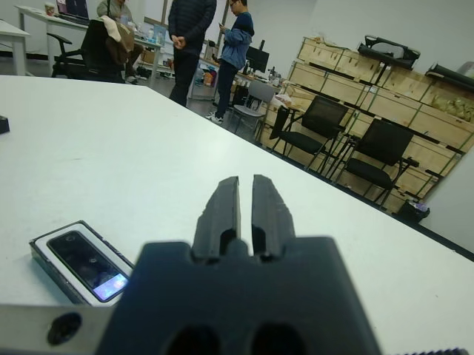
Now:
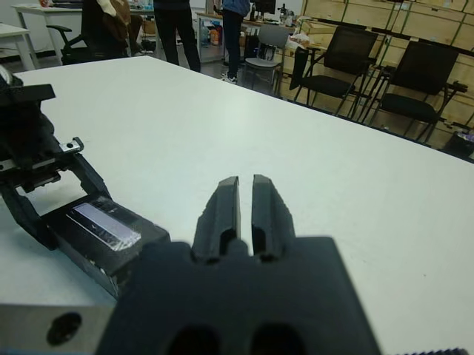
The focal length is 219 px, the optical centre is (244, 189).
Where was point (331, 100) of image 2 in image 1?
[304, 154]
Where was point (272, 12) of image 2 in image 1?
[263, 71]
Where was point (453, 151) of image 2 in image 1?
[405, 216]
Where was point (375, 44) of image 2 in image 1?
[345, 115]
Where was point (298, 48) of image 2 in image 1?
[281, 106]
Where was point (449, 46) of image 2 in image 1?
[406, 127]
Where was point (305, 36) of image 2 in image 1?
[288, 97]
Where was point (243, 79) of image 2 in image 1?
[228, 121]
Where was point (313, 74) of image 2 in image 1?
[291, 130]
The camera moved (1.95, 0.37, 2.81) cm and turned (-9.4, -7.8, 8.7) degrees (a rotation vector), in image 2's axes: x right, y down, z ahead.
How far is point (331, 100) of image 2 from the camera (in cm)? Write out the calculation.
In image 1: (304, 154)
Lens distortion: small
With the camera's turn undone = (304, 154) rotated by (9.4, 7.8, -8.7) degrees = (332, 101)
Shift in x = 332 - 331 = 1 px, too small to triangulate
Depth by eye ≈ 230.4 cm
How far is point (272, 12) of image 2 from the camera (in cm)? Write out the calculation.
In image 1: (263, 71)
Lens distortion: small
With the camera's turn undone = (263, 71) rotated by (9.4, 7.8, -8.7) degrees = (274, 13)
Shift in x = 274 - 272 = 2 px, too small to triangulate
Depth by eye ≈ 313.2 cm
